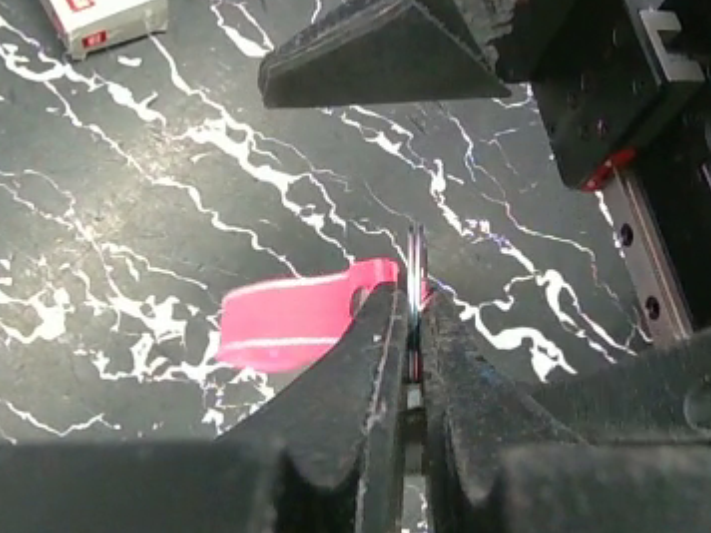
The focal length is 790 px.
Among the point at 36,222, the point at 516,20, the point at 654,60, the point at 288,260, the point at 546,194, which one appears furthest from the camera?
the point at 546,194

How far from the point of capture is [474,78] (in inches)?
8.22

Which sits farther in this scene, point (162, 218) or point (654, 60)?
point (162, 218)

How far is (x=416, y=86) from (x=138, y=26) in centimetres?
25.9

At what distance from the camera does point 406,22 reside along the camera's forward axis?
0.599 feet

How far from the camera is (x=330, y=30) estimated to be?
0.185 meters

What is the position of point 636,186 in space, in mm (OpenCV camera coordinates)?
(71, -20, 193)

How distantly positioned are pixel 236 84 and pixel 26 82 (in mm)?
107

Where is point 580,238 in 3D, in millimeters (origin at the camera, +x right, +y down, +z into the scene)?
(147, -18, 503)

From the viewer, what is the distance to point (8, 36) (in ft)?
1.338

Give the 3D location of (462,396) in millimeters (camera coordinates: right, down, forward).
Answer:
(12, 14, 89)

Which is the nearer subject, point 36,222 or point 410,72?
point 410,72

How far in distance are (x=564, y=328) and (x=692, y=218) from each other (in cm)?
32.1

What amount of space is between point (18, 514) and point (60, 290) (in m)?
0.392

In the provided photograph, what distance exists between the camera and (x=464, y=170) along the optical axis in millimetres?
482

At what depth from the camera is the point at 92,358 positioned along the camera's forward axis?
1.329 ft

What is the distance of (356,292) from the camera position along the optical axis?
0.185 m

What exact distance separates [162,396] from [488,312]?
0.630ft

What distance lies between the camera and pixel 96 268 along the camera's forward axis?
16.14 inches

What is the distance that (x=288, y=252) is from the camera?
44.2 cm

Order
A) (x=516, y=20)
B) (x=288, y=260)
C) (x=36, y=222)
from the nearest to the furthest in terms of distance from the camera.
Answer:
(x=516, y=20) → (x=36, y=222) → (x=288, y=260)

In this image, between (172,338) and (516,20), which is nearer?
(516,20)

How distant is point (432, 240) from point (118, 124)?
0.187m
